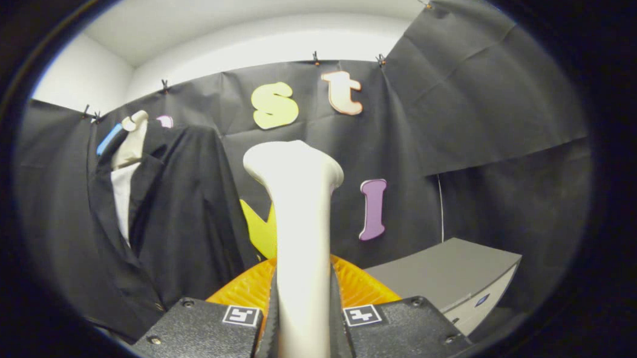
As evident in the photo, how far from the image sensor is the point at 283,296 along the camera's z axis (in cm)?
9.2

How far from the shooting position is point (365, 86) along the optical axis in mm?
842

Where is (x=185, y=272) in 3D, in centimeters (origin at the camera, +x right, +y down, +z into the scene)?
(-22.0, 18.2, 23.0)

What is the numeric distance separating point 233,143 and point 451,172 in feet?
3.06

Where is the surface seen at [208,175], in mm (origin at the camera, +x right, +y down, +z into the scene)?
(-193, -7, 305)

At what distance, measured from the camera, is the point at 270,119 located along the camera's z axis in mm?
754

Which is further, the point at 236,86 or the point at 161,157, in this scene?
the point at 236,86

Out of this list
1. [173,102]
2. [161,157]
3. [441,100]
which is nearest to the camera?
[161,157]

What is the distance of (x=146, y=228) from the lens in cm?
23.3

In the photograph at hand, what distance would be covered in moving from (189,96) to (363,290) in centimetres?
103.2

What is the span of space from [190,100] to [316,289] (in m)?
0.99

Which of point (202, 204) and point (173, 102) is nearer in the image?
point (202, 204)

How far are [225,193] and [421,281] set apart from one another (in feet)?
1.62

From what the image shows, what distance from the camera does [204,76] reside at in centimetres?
72.1

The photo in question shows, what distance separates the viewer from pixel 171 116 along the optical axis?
677 mm

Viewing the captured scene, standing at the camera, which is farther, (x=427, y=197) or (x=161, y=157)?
(x=427, y=197)

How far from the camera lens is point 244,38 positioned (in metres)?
0.87

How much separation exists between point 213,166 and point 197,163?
3.3 cm

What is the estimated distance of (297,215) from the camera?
0.13 m

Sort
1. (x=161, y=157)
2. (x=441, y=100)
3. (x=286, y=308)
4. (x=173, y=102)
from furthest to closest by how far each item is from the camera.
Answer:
(x=173, y=102) → (x=441, y=100) → (x=161, y=157) → (x=286, y=308)

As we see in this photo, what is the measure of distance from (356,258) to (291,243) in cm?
76.5

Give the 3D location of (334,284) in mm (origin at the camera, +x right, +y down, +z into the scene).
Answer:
(10, 70, 97)

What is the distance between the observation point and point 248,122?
2.407 ft
